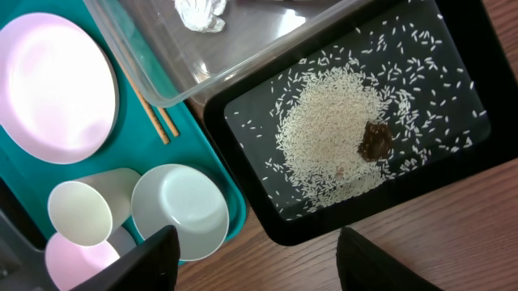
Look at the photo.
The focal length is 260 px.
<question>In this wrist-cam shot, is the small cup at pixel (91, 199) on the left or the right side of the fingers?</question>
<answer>left</answer>
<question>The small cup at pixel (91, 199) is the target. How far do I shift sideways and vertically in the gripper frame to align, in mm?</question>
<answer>178 millimetres to the left, then 98 millimetres down</answer>
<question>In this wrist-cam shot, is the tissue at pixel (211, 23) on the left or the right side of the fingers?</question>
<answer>left</answer>
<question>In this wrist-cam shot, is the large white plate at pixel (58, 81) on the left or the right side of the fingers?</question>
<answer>left</answer>
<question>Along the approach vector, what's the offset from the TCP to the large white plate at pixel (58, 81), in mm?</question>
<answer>274 millimetres</answer>
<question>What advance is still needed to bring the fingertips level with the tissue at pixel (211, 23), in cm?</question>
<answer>23.2 centimetres</answer>
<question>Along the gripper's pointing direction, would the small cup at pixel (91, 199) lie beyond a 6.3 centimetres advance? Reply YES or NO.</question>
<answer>YES</answer>
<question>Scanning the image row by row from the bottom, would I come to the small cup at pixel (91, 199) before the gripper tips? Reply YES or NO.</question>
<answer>NO</answer>
